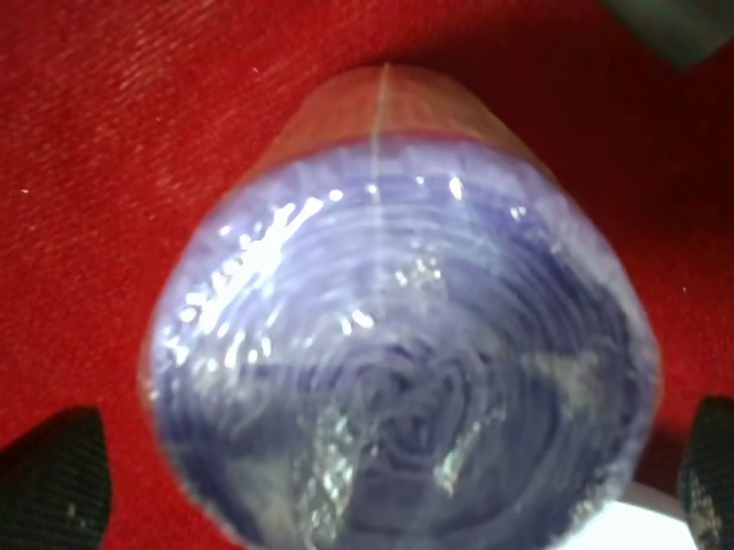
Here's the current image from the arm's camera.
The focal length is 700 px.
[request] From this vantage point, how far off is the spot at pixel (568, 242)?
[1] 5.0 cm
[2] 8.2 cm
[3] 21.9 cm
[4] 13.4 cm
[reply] 2
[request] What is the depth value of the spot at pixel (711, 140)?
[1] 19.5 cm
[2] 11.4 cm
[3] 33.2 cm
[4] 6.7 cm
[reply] 1
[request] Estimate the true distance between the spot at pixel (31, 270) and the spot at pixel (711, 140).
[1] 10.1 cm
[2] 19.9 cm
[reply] 2
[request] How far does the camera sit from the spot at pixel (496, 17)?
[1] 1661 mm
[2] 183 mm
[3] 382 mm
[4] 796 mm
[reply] 2
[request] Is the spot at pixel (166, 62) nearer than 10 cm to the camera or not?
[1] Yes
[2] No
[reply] 2
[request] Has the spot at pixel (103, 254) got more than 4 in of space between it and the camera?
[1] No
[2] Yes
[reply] 2
